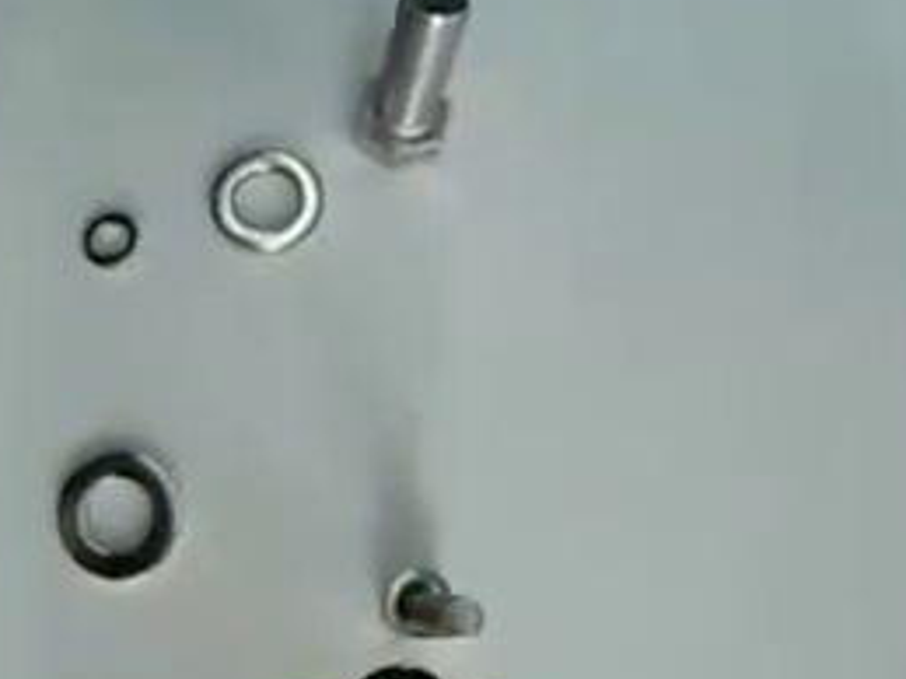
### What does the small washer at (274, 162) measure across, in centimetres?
3.3 cm

